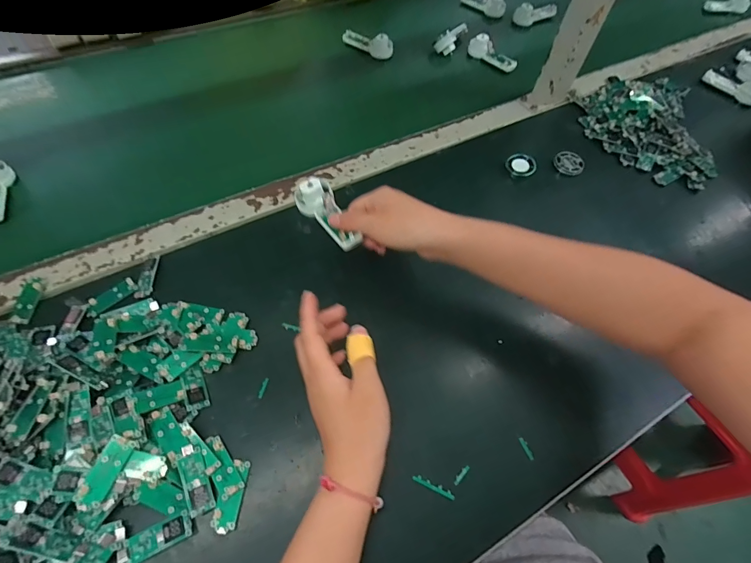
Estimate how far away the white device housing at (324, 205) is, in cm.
38.4
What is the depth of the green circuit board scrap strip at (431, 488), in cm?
32.4
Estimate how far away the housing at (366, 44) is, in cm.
66.0
